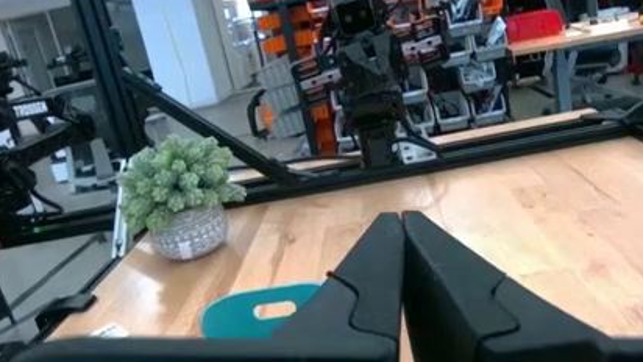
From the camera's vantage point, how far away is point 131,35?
5.118 metres

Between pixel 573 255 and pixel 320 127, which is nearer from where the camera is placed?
pixel 573 255

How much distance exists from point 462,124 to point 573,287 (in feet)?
6.273

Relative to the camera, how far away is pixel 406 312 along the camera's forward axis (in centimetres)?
9.0

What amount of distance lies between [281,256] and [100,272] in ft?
0.794

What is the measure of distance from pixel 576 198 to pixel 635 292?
0.187 meters

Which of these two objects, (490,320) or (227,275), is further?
(227,275)

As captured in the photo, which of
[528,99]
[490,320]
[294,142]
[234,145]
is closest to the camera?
[490,320]

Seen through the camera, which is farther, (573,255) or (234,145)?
(234,145)

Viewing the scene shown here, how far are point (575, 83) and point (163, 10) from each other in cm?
403.5

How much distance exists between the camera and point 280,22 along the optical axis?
101.49 inches

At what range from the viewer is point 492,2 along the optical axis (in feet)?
6.917

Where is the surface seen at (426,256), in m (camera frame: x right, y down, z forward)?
(0.017, 0.012, 0.081)

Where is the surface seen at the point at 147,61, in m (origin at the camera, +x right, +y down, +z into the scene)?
(-1.777, -1.227, 5.177)

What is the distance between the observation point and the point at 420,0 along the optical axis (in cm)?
212.4

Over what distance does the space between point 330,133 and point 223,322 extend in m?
2.263

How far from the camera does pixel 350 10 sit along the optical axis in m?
0.567

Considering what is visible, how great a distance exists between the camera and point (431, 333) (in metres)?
0.078

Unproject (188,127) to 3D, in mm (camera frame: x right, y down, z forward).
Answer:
(-194, -79, 743)

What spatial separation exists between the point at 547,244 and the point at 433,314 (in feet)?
1.478

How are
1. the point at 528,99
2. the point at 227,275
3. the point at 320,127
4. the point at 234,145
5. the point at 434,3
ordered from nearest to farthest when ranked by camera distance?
the point at 227,275, the point at 234,145, the point at 434,3, the point at 320,127, the point at 528,99

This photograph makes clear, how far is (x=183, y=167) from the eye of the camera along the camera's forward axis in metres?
0.587

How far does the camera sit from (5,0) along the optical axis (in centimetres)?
487.3
